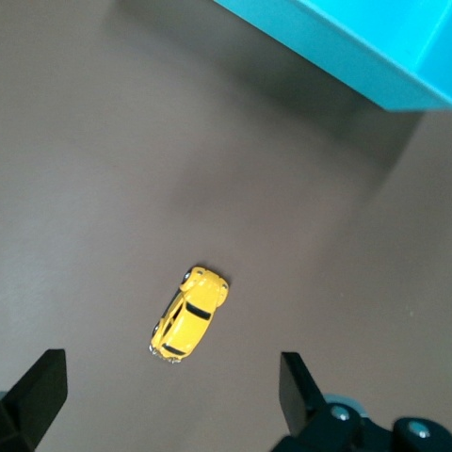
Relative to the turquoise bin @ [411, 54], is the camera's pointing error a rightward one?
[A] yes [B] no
B
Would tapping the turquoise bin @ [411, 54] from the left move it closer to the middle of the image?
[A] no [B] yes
A
